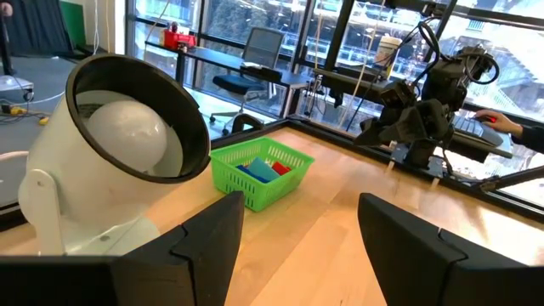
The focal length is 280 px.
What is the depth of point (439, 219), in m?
0.500
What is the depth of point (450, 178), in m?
0.655
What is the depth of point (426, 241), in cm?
6.6
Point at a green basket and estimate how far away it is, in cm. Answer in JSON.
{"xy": [233, 179], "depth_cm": 39.6}
